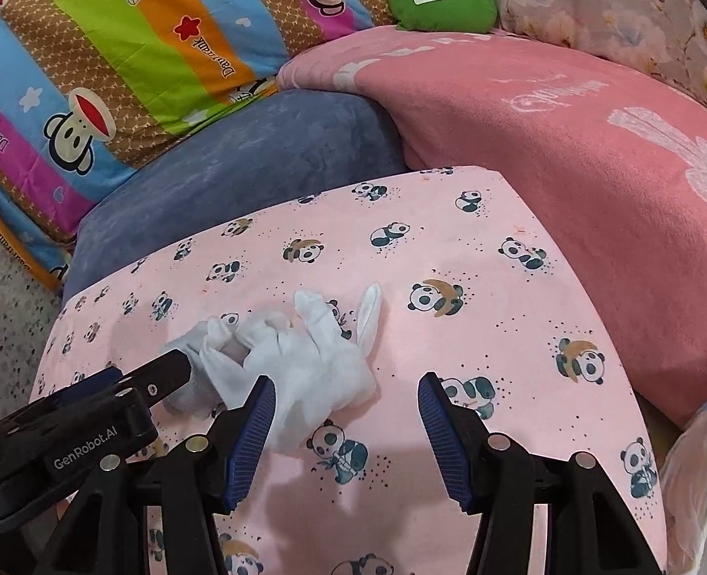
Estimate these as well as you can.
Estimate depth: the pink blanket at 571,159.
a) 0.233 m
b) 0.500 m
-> a
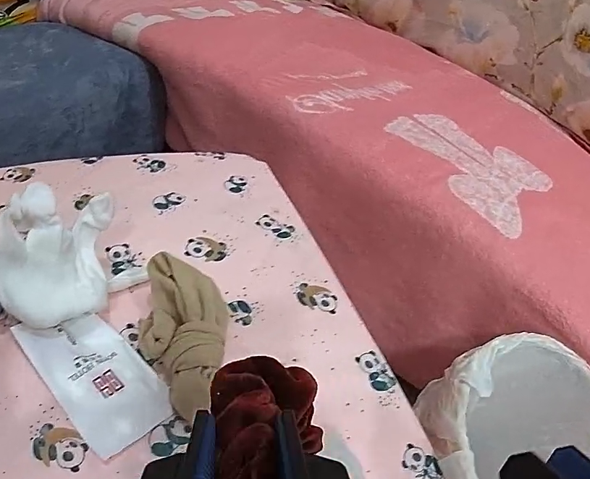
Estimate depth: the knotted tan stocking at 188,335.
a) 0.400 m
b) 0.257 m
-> b
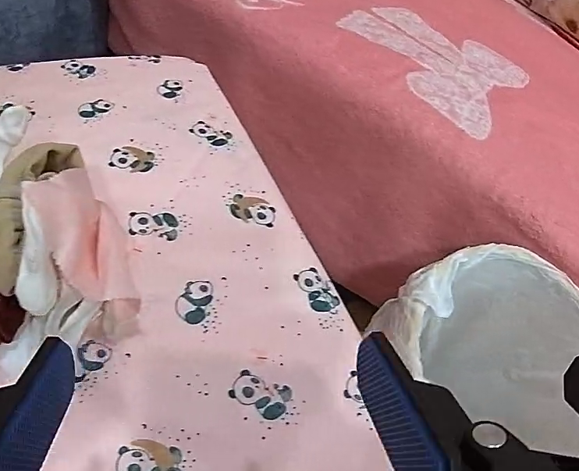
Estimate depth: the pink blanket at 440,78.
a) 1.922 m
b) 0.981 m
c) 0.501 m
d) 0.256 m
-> c
